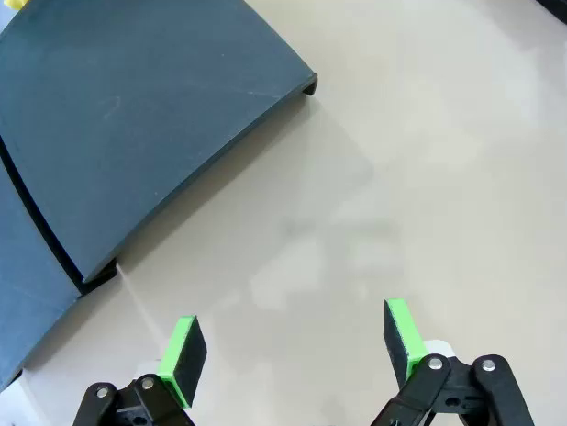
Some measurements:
does the spot at (386, 235) sit further than 100 mm away from the lens
(Y/N)
Answer: Y.
Say the depth of the spot at (291, 166).
Answer: 255 mm.
I'm trying to tell which is farther from the camera, the spot at (382, 292) or the spot at (501, 398).
Answer: The spot at (382, 292).
